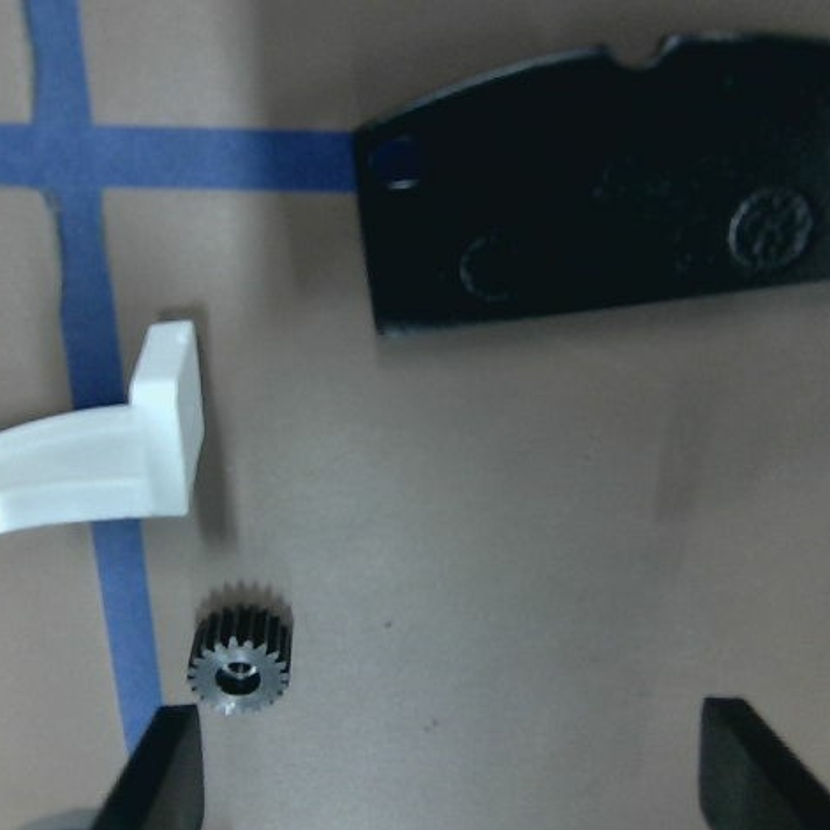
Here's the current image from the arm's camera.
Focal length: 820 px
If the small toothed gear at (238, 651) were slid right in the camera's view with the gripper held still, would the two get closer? yes
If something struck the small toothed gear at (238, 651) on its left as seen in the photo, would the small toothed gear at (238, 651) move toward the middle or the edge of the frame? the middle
